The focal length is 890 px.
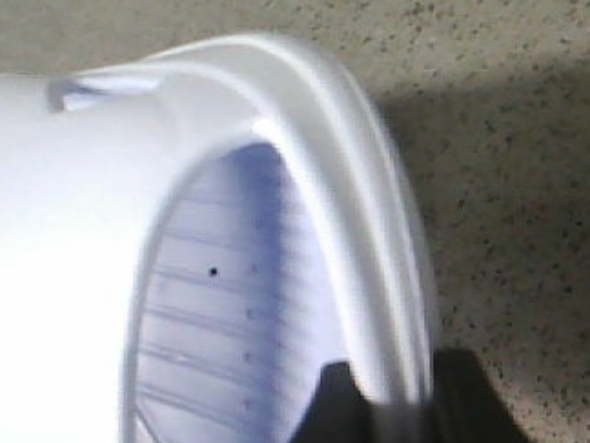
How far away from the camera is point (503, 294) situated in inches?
11.43

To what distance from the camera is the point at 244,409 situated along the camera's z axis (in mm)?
152

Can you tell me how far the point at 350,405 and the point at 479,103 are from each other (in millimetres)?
235

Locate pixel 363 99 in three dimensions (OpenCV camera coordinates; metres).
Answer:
(0.010, -0.017, 0.126)

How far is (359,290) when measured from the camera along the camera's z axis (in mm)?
106

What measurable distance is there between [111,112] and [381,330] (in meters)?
0.056

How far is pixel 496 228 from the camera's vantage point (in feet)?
0.978

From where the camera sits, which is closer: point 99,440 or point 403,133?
point 99,440

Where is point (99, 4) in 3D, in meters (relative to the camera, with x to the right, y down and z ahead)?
(-0.128, -0.144, 0.607)

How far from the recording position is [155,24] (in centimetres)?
53.5

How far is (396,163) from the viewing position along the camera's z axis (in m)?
0.120

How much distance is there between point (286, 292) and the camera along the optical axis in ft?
0.481

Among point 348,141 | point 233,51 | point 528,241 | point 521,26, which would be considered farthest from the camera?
point 521,26

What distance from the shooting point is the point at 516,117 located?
11.88 inches

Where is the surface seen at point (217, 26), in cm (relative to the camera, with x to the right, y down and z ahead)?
(-4.1, -10.4, 47.8)

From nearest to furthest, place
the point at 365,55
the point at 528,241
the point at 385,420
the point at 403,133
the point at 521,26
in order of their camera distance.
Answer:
the point at 385,420
the point at 528,241
the point at 521,26
the point at 403,133
the point at 365,55

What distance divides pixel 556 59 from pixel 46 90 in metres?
0.197

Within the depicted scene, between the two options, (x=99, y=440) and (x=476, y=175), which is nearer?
(x=99, y=440)

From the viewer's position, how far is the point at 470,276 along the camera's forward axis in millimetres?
303

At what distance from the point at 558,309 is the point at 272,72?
0.569ft

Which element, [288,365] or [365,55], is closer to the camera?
[288,365]

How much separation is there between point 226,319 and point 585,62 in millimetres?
182

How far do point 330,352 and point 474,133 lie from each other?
192mm
